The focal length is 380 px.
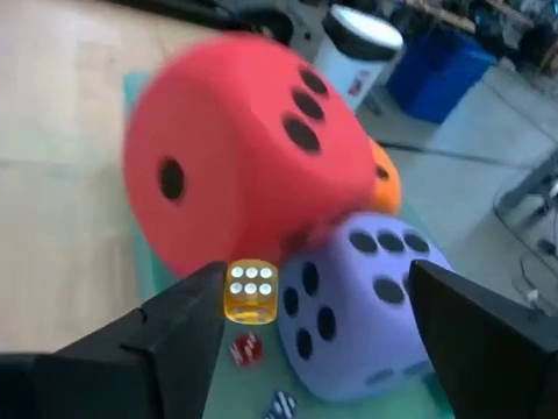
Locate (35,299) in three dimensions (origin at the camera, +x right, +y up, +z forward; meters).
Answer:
(-0.128, -0.047, 0.196)

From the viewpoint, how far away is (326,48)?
7.685 ft

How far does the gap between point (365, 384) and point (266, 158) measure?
0.436 ft

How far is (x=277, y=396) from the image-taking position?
0.667 ft

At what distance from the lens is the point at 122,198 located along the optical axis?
0.875 feet

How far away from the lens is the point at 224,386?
7.83 inches

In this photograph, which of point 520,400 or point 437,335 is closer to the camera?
point 520,400

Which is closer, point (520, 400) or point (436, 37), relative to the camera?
point (520, 400)

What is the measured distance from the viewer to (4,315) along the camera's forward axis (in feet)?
0.61

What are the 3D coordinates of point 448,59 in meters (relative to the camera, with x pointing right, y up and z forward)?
(1.308, 1.155, 2.898)

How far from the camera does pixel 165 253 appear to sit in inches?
6.06

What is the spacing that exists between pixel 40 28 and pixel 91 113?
0.496ft

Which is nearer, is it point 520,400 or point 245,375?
point 520,400

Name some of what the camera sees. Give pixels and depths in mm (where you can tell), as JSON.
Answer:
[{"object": "purple die", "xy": [355, 296], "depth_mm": 175}, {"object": "red die", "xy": [238, 175], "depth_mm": 122}, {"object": "orange die", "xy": [384, 180]}, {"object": "tiny yellow die", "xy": [251, 290], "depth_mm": 108}]

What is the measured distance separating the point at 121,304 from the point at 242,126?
14.4 centimetres

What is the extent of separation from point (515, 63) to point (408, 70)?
2.84 meters

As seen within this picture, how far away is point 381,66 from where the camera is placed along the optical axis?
7.912ft

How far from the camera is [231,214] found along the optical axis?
12.7 centimetres
